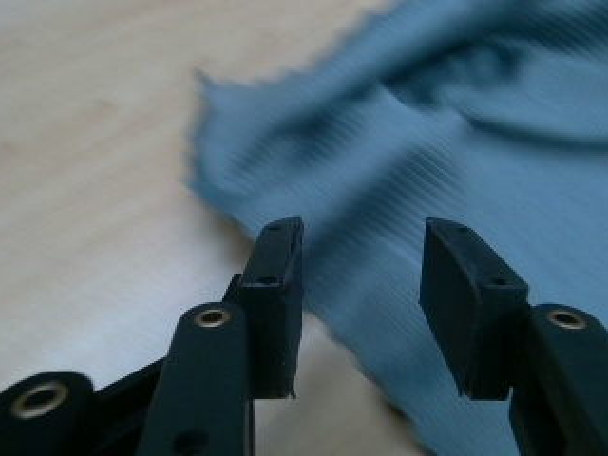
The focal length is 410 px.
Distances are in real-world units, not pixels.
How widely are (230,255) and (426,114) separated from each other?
0.10 meters

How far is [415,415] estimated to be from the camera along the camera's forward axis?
0.12 metres

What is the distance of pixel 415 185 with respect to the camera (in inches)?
5.96

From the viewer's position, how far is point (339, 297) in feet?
0.43

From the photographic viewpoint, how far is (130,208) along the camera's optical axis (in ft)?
0.52

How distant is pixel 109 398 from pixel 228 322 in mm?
21

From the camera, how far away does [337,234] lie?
0.453 feet

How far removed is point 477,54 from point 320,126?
9.0 centimetres

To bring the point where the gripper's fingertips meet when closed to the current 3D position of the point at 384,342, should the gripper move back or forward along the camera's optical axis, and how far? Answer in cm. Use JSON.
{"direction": "forward", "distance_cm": 1.8}

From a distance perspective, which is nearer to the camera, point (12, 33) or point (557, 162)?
point (557, 162)

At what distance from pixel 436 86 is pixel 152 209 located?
133mm

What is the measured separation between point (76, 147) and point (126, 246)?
55mm

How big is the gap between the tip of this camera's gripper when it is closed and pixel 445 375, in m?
0.05

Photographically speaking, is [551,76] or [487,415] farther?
[551,76]

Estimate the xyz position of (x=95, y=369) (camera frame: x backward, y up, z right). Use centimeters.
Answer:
(-12.9, -4.4, -6.4)

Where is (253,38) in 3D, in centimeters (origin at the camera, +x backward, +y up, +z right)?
(-20.6, 9.4, -2.5)

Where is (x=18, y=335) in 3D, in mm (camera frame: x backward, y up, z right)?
(-135, -34, -91)

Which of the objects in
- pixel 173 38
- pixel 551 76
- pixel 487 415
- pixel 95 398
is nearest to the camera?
pixel 95 398

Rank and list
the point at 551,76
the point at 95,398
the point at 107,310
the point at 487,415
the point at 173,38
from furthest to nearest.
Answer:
the point at 173,38
the point at 551,76
the point at 107,310
the point at 487,415
the point at 95,398

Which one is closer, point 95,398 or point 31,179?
point 95,398

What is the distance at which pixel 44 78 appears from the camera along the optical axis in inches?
7.64

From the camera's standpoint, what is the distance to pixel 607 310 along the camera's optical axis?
134mm

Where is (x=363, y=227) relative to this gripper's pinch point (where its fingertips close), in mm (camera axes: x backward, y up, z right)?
(-29, 8, 6)

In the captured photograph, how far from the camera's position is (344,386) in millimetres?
125

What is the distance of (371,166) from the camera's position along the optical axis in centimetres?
15.0

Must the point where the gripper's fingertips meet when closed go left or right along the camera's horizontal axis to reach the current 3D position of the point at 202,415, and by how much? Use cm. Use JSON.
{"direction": "left", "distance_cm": 2.8}

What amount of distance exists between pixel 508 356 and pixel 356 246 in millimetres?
70
